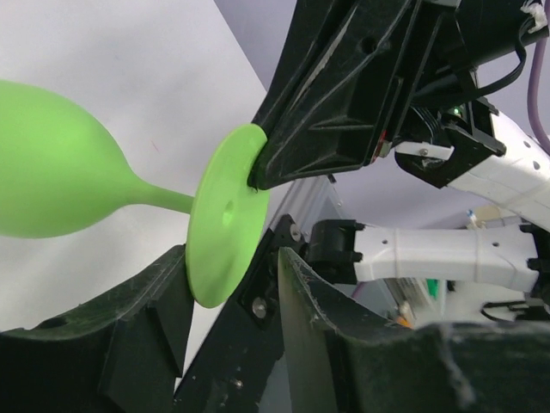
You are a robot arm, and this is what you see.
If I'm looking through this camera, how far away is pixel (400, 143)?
11.5 in

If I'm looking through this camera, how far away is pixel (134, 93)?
17.4 in

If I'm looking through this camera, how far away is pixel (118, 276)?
14.8 in

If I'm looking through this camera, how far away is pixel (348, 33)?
6.9 in

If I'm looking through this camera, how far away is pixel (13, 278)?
11.7 in

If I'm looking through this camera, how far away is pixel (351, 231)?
19.8 in

